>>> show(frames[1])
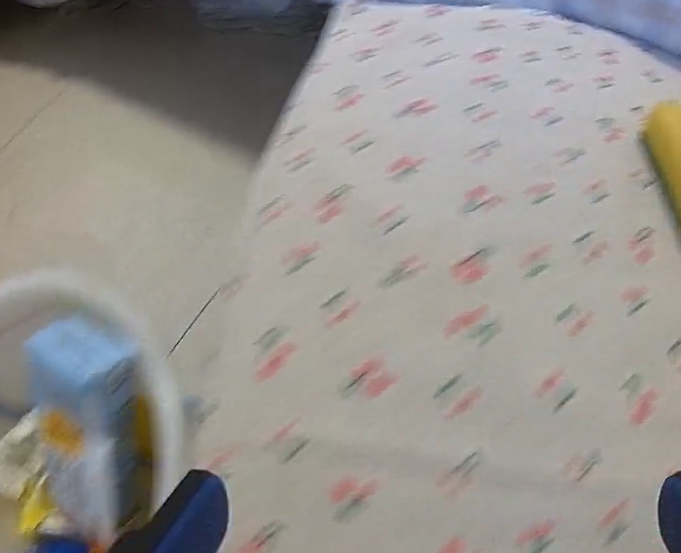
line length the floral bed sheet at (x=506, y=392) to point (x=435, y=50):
22.1 cm
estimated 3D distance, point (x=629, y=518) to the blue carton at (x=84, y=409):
22.7 cm
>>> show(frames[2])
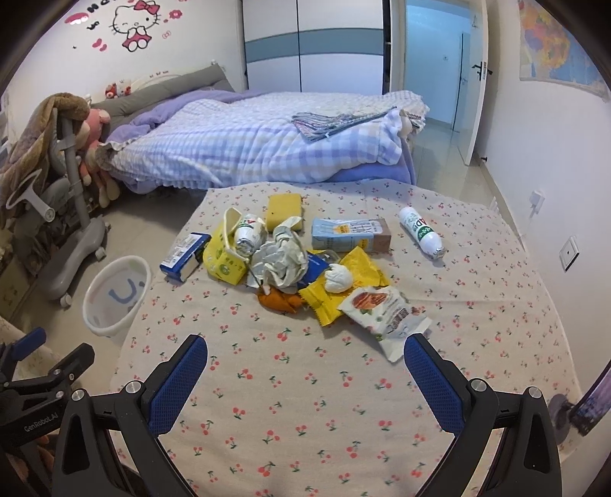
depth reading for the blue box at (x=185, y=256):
33.8 cm
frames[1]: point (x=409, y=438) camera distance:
17.9 cm
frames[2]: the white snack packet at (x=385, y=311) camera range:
25.7 cm
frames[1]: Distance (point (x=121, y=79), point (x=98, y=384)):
80.7 cm
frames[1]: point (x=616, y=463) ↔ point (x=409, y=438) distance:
7.9 cm
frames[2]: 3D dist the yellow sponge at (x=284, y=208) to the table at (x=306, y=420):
32.7 cm
